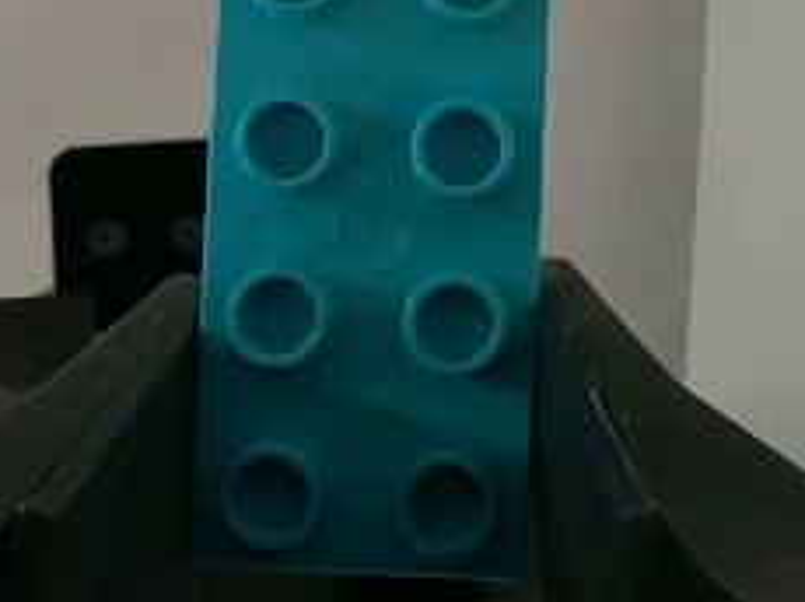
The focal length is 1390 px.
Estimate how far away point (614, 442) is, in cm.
9.3
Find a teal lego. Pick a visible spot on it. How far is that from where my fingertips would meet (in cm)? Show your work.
Where the fingertips would meet: pixel (374, 290), depth ≈ 14.9 cm
Teal lego: pixel (383, 57), depth ≈ 12.7 cm
Forward = object depth − fingertip depth = 12.7 − 14.9 = -2.2 cm
Right of the fingertips ≈ 0.2 cm
Down from the fingertips ≈ -2.4 cm
Total distance = √(forward² + right² + down²) = √((-2.2)² + 0.2² + (-2.4)²) = 3.3 cm
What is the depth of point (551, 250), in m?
0.773
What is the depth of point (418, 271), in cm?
12.5
